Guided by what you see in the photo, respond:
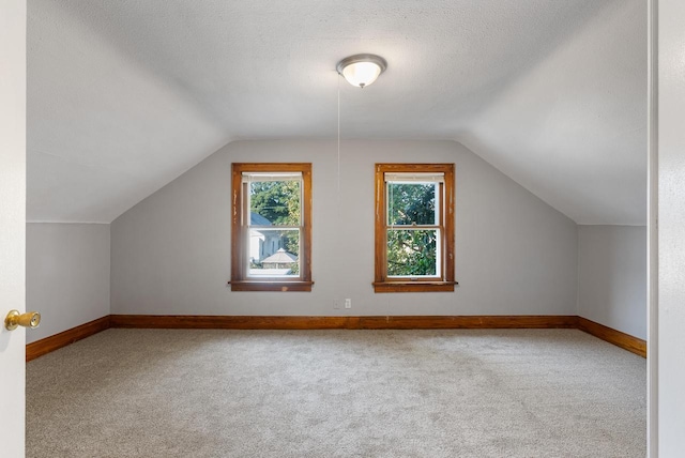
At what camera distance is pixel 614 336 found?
3.82 metres

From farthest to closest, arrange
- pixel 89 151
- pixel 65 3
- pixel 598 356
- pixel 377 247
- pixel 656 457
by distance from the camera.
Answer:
pixel 377 247 → pixel 598 356 → pixel 89 151 → pixel 65 3 → pixel 656 457

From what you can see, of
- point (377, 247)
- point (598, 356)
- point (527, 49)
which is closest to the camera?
point (527, 49)

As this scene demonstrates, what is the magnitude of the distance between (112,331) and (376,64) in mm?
4187

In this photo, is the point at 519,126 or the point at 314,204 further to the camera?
the point at 314,204

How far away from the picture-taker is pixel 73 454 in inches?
76.5

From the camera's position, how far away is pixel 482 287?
4445 millimetres

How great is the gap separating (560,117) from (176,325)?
453 centimetres

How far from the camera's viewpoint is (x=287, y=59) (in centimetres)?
241

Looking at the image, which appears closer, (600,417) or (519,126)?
(600,417)

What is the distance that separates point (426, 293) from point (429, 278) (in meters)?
0.21

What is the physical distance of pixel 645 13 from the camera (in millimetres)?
1710

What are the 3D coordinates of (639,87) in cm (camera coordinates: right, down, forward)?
(174, -83, 211)

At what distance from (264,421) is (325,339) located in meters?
1.72

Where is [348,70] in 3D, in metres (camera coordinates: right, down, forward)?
(0.04, -1.08, 2.44)

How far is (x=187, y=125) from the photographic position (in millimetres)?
3480

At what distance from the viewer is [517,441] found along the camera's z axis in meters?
2.08

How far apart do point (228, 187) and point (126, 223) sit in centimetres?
132

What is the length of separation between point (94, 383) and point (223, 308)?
5.53 feet

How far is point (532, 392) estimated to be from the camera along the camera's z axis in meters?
2.71

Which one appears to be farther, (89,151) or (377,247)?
(377,247)

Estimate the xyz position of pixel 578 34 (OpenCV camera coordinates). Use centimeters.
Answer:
(132, -109, 203)

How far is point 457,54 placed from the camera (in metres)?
2.34
